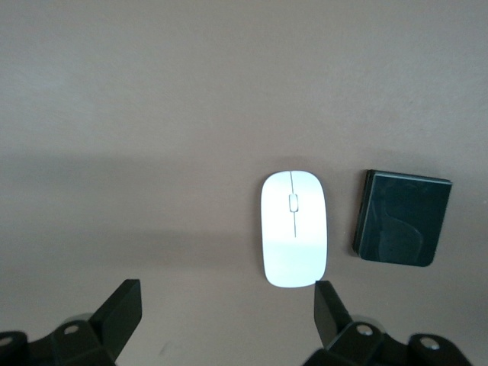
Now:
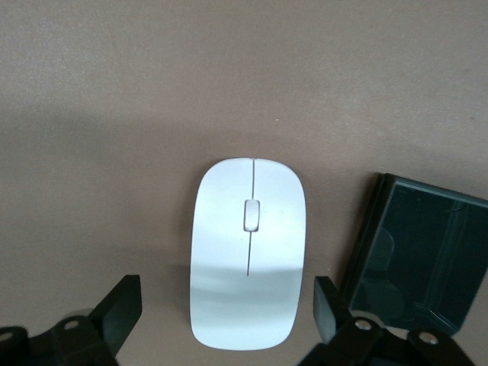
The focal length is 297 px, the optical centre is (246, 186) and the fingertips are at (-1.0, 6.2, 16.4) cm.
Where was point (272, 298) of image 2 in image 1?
[310, 249]
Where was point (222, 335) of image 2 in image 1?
[284, 276]
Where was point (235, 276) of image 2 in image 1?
[288, 239]
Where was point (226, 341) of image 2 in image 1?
[287, 281]
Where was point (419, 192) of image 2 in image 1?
[392, 178]
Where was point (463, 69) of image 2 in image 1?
[409, 102]
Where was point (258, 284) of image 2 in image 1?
[302, 243]
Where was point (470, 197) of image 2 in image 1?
[428, 177]
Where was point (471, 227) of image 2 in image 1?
[431, 196]
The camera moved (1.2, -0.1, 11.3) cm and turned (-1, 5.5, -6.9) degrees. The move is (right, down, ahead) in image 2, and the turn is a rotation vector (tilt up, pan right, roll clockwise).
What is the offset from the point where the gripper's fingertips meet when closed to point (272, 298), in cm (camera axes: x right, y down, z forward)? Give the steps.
In image 1: (310, 249)
Lens distortion: small
Corrected for the turn = (310, 249) rotated by (1, -5.5, 6.9) degrees = (273, 248)
Disparity in y = 248 - 298 = -50 px
Pixels from centre = 248 - 186 = 62 px
Depth = (focal length · move down - pixels from centre · move ahead) / disparity = (297 · (-0.1) - 62 · 11.3) / (-50) = (-29.7 - 700.6) / (-50) = -730.3 / (-50) = 14.6 cm
Right of the camera = (x - centre x) · depth / focal length = (272 - 246) · 14.6 / 297 = 1.3 cm
Down from the camera = (y - centre y) · depth / focal length = (298 - 186) · 14.6 / 297 = 5.5 cm
Offset = (right, down, depth) - fingertips = (1.3, 5.5, 14.6) - (-1.0, 6.2, 16.4) = (2.3, -0.7, -1.8) cm
Would the fingertips close on that exact spot? maybe
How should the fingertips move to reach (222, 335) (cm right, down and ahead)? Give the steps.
In image 1: (284, 276)
Lens distortion: small
Corrected for the turn = (284, 276) rotated by (1, -5.5, 6.9) degrees = (245, 272)
Disparity in y = 272 - 335 = -63 px
Pixels from centre = 272 - 186 = 86 px
Depth = (focal length · move down - pixels from centre · move ahead) / disparity = (297 · (-0.1) - 86 · 11.3) / (-63) = (-29.7 - 971.8) / (-63) = -1001.5 / (-63) = 15.9 cm
Right of the camera = (x - centre x) · depth / focal length = (222 - 246) · 15.9 / 297 = -1.3 cm
Down from the camera = (y - centre y) · depth / focal length = (335 - 186) · 15.9 / 297 = 8.0 cm
Offset = (right, down, depth) - fingertips = (-1.3, 8.0, 15.9) - (-1.0, 6.2, 16.4) = (-0.3, 1.8, -0.5) cm
Would the fingertips close on that exact spot? no
